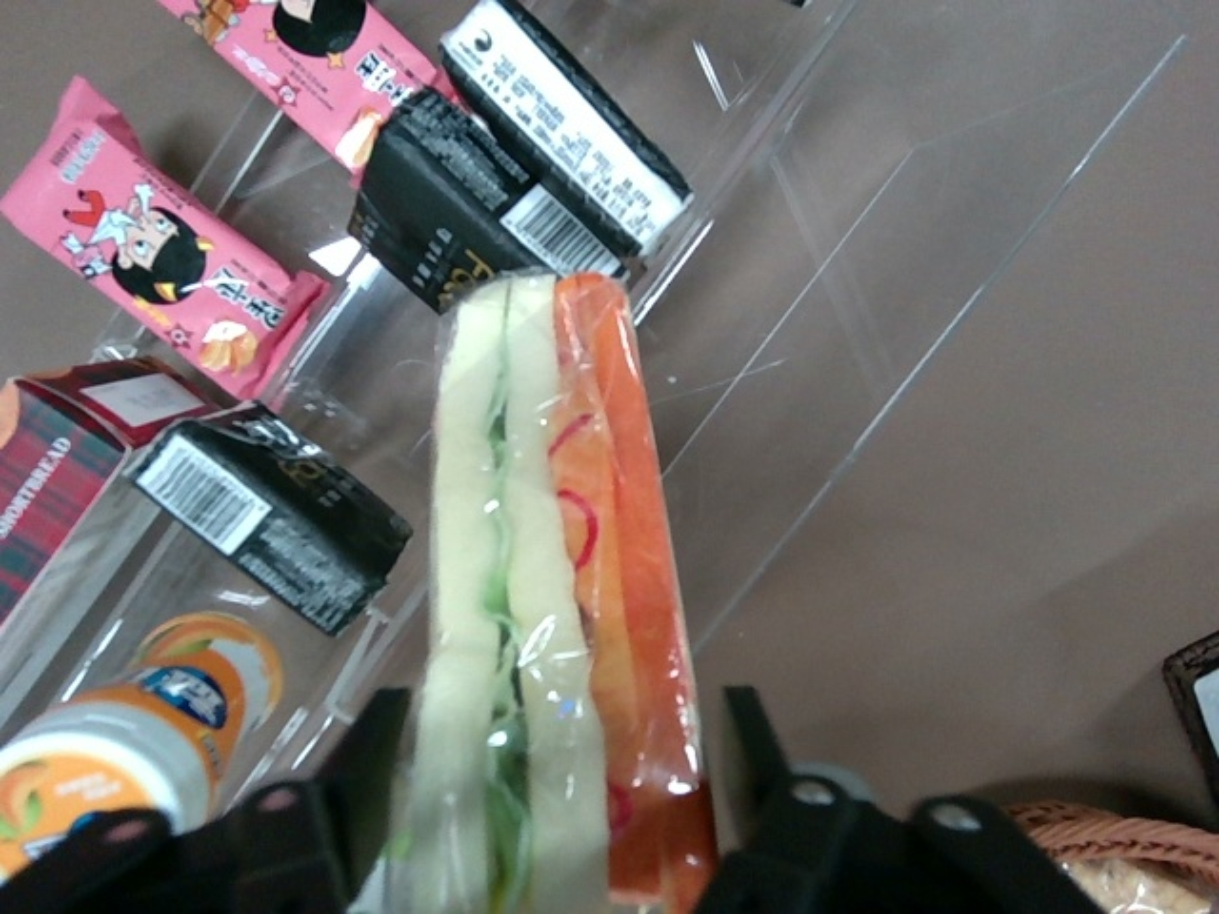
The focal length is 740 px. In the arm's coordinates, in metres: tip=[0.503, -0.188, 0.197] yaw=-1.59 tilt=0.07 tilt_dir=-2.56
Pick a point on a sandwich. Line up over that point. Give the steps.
Sandwich: pixel (555, 629)
Spot straight below the gripper: (571, 709)
Offset right in the picture ≈ -0.001 m
Offset up in the picture ≈ 0.025 m
Picture right, in the arm's axes = (cos(yaw), sin(yaw)) = (cos(-1.59), sin(-1.59)) = (-0.019, -1.000)
Picture up, in the arm's axes = (-sin(yaw), cos(yaw)) = (1.000, -0.019)
Move = offset right × picture right + offset up × picture up = -0.001 × (-0.019, -1.000) + 0.025 × (1.000, -0.019) = (0.025, 0.001) m
Target = tip + move = (0.503, -0.188) + (0.025, 0.001) = (0.528, -0.187) m
Distance to move = √(0.025² + 0.001²) = 0.025 m
Lined up before moving (within 0.02 m)? 0.025 ≥ 0.02, so no
